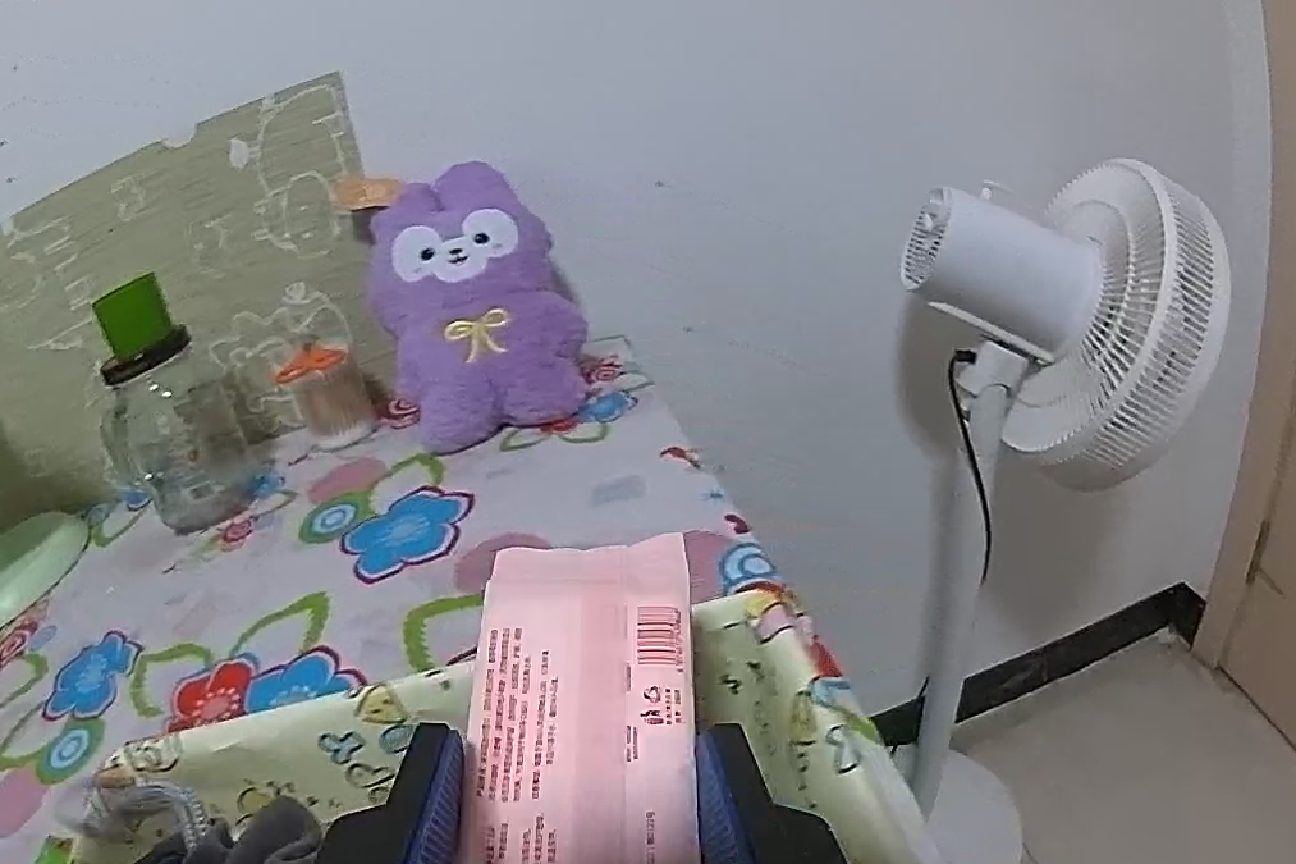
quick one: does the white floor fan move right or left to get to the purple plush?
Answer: left
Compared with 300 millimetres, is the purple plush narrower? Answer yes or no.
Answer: yes
